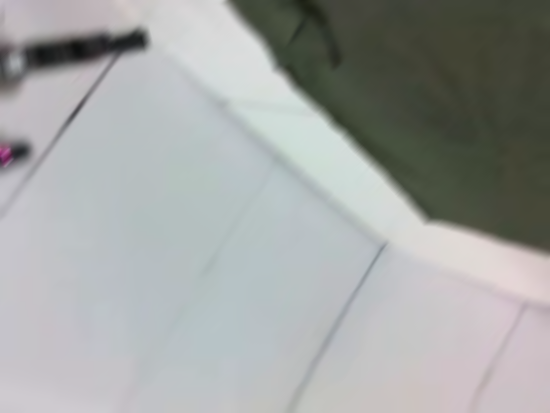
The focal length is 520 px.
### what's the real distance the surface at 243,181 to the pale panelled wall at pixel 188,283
Around 238mm.

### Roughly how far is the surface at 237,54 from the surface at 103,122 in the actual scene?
Roughly 321mm.

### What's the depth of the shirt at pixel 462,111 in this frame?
I'd estimate 491mm.

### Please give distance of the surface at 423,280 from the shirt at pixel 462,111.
roughly 755mm

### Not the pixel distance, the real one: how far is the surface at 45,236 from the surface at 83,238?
approx 64mm

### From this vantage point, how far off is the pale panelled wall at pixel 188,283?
1071mm.

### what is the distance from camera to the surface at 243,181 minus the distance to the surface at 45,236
The gap is 188mm.

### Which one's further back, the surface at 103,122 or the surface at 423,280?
The surface at 423,280 is deeper.

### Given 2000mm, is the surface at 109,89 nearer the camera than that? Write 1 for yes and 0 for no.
1

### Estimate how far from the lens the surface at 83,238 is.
Somewhere near 945mm.

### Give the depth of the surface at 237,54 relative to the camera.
736mm from the camera.

